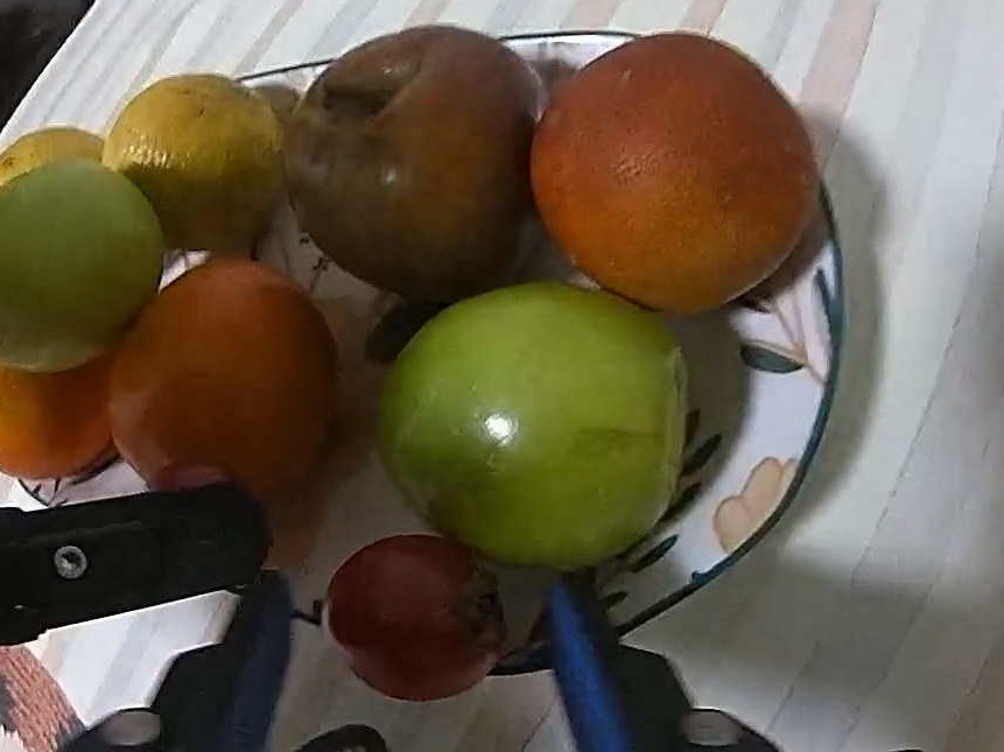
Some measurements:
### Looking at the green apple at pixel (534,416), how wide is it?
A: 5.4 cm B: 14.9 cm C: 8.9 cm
A

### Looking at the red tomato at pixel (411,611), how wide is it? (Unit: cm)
3.0 cm

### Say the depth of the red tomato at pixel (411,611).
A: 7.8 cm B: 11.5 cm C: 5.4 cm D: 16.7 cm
B

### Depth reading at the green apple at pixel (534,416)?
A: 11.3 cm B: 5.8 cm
A

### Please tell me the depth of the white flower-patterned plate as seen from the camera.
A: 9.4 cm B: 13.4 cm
B

